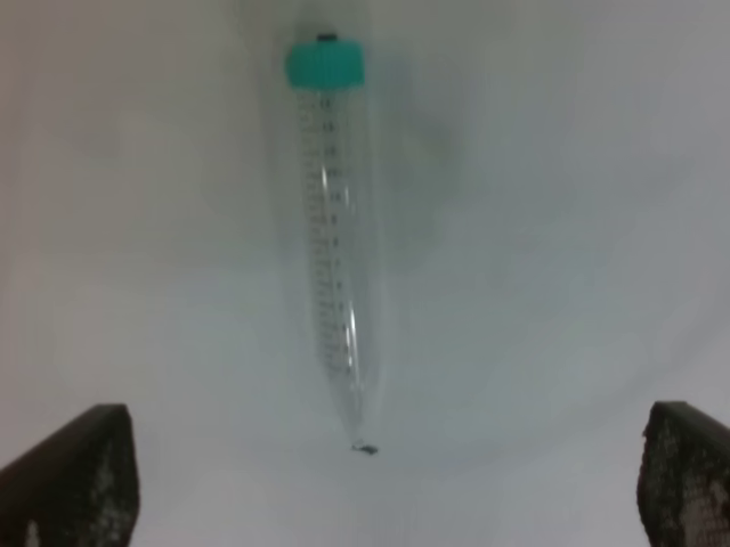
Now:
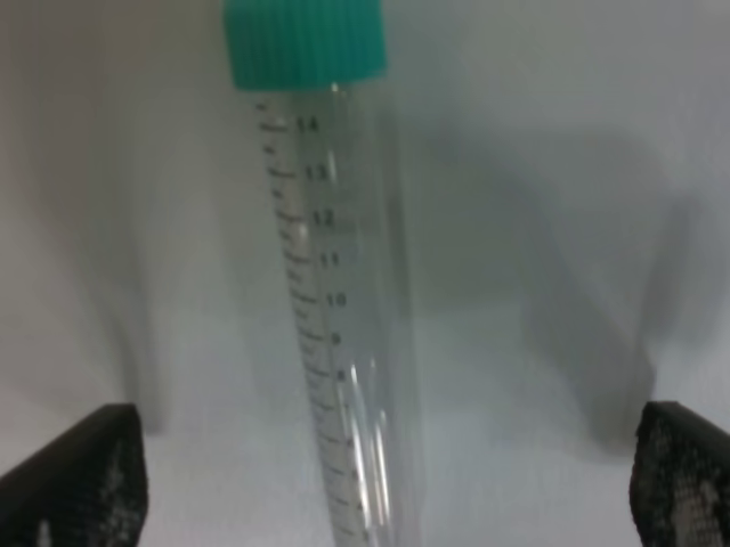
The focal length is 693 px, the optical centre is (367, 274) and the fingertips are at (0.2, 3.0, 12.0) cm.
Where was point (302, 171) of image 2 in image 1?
[321, 129]
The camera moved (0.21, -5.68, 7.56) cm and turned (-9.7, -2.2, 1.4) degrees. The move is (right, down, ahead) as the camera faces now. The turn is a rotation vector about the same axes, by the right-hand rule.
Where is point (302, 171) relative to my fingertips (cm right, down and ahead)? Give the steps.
Match in image 1: (321, 129)
Lens distortion: small
Corrected for the turn = (321, 129) rotated by (9.7, 2.2, -1.4) degrees = (341, 2)
Disparity in y = 2 - 171 = -169 px
Pixels from centre = 2 - 274 = -272 px
Depth = (focal length · move down - pixels from centre · move ahead) / disparity = (693 · (-5.68) - (-272) · 7.56) / (-169) = (-3936.24 - (-2056.32)) / (-169) = -1879.92 / (-169) = 11.1 cm
Right of the camera = (x - centre x) · depth / focal length = (302 - 367) · 11.1 / 693 = -1.0 cm
Down from the camera = (y - centre y) · depth / focal length = (171 - 274) · 11.1 / 693 = -1.6 cm
From the fingertips = (right, down, depth) - fingertips = (-1.0, -1.6, 11.1) - (0.2, 3.0, 12.0) = (-1.2, -4.6, -0.9) cm
Between the fingers? no
